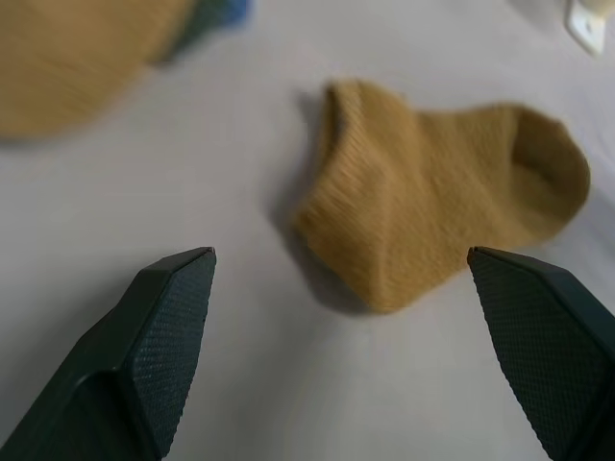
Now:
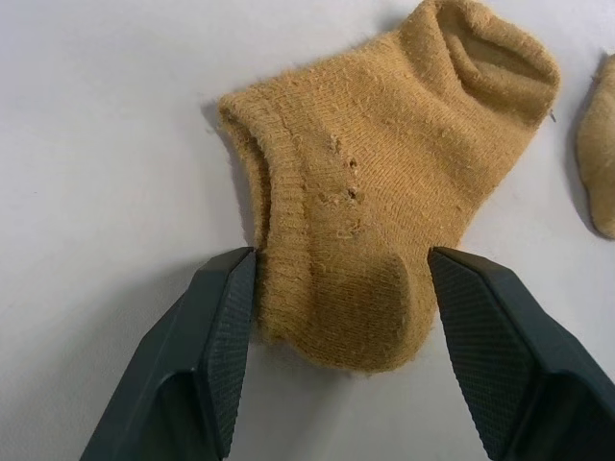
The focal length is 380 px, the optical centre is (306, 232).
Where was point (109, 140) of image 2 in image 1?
out of view
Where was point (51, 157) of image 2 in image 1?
out of view
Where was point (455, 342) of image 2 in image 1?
on the gripper
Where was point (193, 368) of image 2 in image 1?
on the gripper
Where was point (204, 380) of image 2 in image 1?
on the gripper
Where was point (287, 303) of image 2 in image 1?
moved
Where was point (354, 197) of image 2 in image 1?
moved
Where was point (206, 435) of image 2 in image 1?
on the gripper
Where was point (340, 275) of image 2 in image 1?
moved
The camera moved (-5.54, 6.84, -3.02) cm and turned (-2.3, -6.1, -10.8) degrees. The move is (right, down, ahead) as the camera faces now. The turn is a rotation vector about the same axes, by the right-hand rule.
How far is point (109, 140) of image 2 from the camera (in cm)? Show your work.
In image 1: out of view, so can't triangulate
Estimated depth ≈ 9.5 cm
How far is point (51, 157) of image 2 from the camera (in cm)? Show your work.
In image 1: out of view, so can't triangulate
Estimated depth ≈ 8.8 cm
